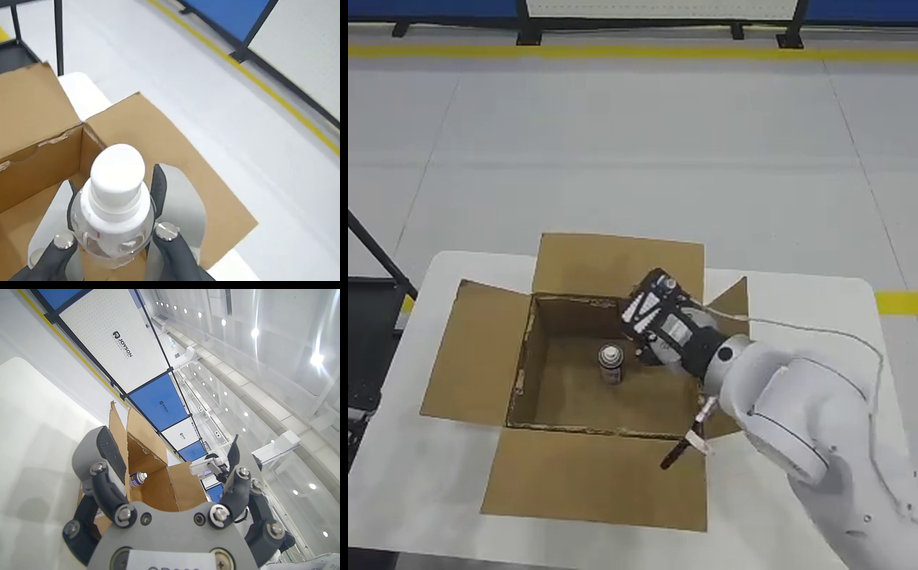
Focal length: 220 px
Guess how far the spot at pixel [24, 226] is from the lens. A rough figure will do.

around 0.4 m

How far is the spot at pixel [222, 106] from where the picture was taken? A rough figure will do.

around 1.8 m

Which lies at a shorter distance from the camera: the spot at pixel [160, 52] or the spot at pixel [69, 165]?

the spot at pixel [69, 165]

